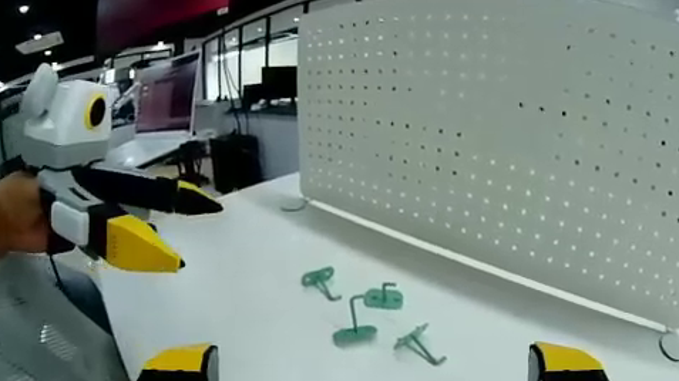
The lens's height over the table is 24 centimetres.
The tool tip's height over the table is 13 centimetres.
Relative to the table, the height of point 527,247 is 5 centimetres.
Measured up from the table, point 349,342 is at 0 centimetres.
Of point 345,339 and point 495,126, point 345,339 is lower.
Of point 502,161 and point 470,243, point 470,243 is lower.
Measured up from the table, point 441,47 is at 29 centimetres.
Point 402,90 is 23 centimetres above the table.
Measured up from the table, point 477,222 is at 7 centimetres.
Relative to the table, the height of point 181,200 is 15 centimetres.
